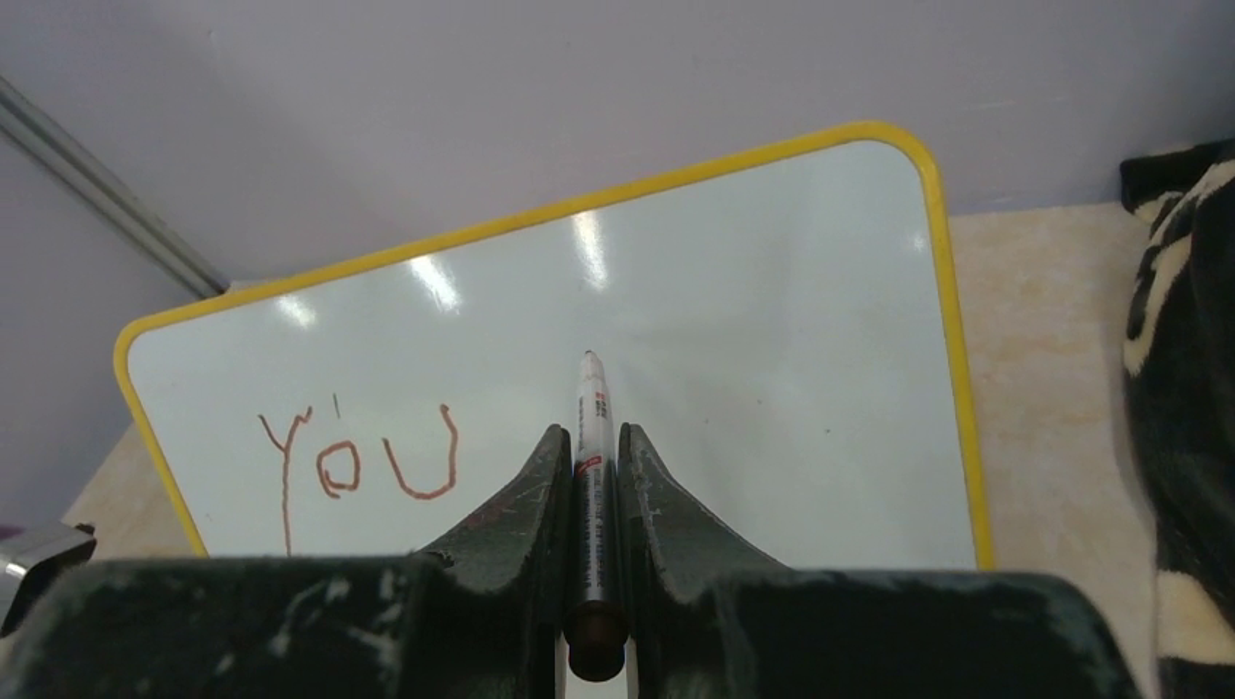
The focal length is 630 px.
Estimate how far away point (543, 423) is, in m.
0.256
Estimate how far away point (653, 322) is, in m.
0.236
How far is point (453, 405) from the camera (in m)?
0.261
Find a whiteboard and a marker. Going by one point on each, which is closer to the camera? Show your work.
Whiteboard: pixel (348, 393), depth ≈ 26.7 cm
Marker: pixel (593, 626), depth ≈ 8.6 cm
Compare the depths: 8.6 < 26.7
Closer to the camera: marker
